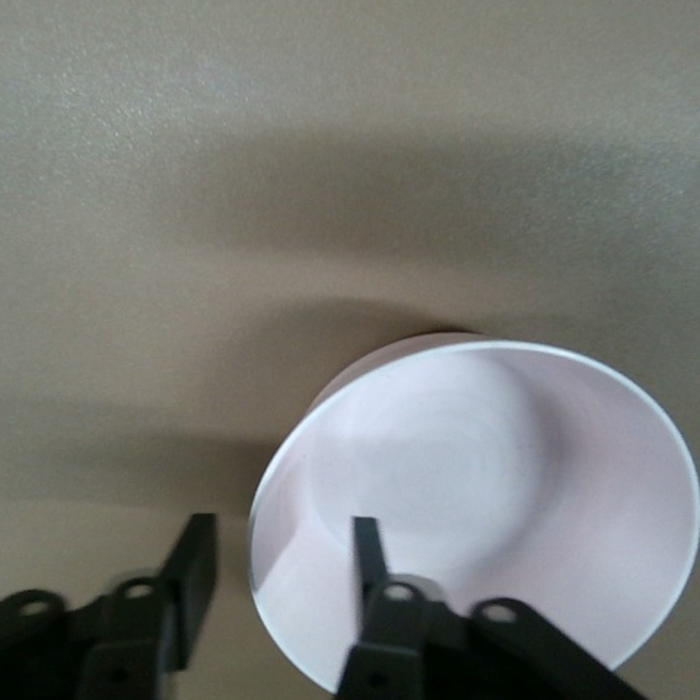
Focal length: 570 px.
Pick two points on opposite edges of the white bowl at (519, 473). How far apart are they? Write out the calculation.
Physical size ≈ 11.6 cm
Edge pixels: (250, 523), (697, 486)
Size in pixels = √((697 - 250)² + (523 - 486)²) = 449 px
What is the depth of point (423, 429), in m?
0.178
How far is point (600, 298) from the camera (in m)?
0.168
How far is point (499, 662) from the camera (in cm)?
10.1
